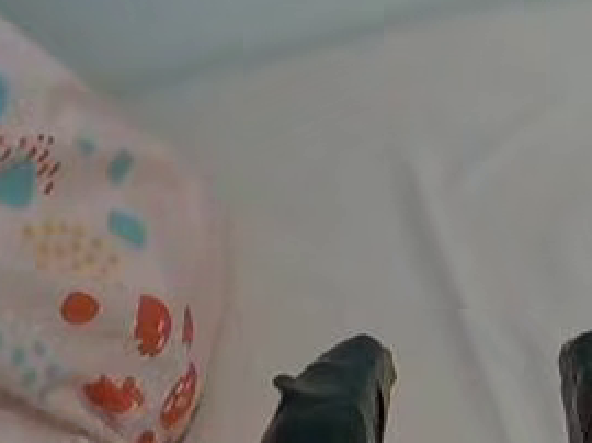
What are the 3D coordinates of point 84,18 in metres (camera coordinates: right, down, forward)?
(-0.193, -0.186, 0.851)

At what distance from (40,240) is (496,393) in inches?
9.66

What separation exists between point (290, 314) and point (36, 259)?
0.612 ft

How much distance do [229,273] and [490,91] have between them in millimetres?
257

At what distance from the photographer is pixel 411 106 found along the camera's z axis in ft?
2.366

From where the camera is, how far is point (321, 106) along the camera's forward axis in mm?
766

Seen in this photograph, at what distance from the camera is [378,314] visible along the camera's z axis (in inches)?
21.29

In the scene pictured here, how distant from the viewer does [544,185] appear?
0.584 metres

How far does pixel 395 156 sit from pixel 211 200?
5.54 inches

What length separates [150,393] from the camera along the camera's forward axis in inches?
18.02

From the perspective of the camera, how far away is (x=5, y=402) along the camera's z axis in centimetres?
37.8

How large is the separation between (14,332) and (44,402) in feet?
0.108

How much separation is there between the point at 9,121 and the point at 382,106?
34.2 centimetres

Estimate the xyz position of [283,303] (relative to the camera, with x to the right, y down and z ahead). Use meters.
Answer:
(-0.007, 0.054, 0.579)

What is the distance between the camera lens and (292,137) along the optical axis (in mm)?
744

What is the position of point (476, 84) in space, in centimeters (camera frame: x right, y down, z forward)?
(14.7, -11.0, 71.6)

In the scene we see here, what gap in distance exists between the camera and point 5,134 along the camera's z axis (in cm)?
46.0

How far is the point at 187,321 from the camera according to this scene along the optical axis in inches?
20.16
